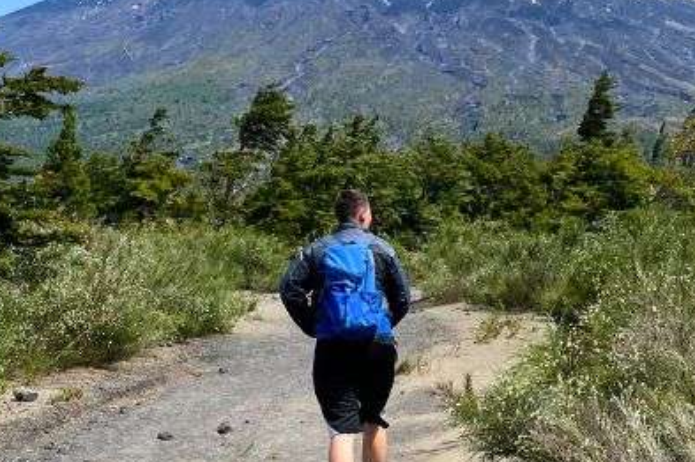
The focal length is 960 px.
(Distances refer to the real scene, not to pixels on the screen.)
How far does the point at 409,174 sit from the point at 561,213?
458 inches

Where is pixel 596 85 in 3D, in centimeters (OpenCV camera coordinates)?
(1224, -710, 4591)

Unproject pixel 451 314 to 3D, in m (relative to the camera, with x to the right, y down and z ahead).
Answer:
(2.25, 1.77, 20.67)

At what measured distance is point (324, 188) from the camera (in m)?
39.4

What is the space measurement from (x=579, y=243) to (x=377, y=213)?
2773cm

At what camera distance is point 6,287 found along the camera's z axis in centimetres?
1174

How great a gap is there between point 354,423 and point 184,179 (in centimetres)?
3935

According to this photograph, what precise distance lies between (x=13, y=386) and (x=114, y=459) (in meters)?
2.64

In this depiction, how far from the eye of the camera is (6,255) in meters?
12.7

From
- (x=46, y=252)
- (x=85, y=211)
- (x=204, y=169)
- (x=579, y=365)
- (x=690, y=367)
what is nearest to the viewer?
(x=690, y=367)

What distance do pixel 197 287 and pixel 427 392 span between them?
19.2 feet

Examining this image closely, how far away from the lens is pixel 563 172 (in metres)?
43.8

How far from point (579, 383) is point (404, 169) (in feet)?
148

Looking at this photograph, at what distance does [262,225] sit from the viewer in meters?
38.7

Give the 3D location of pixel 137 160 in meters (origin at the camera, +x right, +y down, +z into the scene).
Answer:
(-9.76, -3.33, 44.98)

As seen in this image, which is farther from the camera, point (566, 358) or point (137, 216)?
point (137, 216)

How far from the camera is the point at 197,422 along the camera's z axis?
9.63 m

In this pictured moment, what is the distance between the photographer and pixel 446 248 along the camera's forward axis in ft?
95.1

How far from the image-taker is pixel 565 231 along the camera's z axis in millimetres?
21631

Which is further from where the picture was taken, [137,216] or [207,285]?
[137,216]

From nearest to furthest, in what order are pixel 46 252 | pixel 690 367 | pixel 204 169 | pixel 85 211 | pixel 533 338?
pixel 690 367 < pixel 46 252 < pixel 533 338 < pixel 85 211 < pixel 204 169

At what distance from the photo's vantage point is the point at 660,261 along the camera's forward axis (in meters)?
11.0
